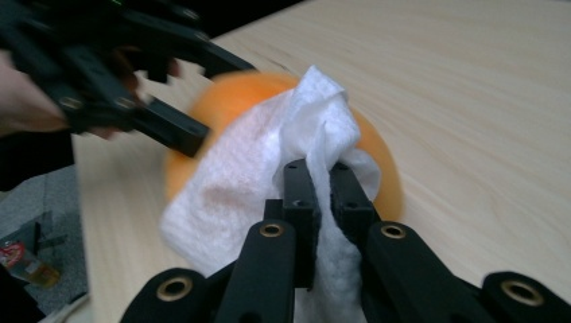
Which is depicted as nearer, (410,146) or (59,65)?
(59,65)

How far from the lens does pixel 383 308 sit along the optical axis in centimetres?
6.6

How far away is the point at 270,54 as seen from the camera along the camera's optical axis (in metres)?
0.42

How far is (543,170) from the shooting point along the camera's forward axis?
198mm

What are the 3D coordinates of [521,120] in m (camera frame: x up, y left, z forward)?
(0.034, -0.193, 0.235)

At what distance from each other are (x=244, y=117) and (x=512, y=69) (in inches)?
11.81

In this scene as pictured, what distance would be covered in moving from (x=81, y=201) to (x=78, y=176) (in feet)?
0.13

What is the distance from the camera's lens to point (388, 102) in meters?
0.28

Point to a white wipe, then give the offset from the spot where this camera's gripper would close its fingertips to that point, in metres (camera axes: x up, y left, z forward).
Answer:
(270,168), offset (0.006, 0.014, -0.006)

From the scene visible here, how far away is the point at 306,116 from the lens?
104mm

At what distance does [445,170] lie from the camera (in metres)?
0.21

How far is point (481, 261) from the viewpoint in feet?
0.54

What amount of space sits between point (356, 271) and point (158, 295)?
0.05 metres

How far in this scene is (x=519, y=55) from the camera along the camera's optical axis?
0.984ft

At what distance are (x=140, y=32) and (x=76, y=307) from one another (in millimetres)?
261

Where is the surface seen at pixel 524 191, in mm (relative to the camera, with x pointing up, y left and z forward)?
(-19, -157, 190)

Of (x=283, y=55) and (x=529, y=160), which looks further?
(x=283, y=55)

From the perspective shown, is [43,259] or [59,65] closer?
[59,65]
